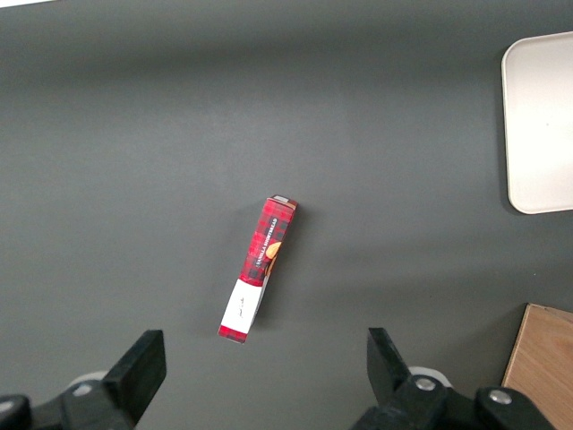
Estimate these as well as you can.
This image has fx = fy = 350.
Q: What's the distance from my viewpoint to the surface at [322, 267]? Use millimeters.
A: Depth: 564 mm.
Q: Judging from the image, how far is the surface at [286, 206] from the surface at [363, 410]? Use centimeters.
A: I get 42.0 cm.
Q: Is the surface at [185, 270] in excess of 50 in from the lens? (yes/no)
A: no
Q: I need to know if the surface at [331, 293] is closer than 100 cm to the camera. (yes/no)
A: yes
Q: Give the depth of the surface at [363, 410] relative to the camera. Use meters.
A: Somewhere near 0.630 m.
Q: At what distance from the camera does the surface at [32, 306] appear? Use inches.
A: The camera is 23.1 in from the surface at [32, 306].
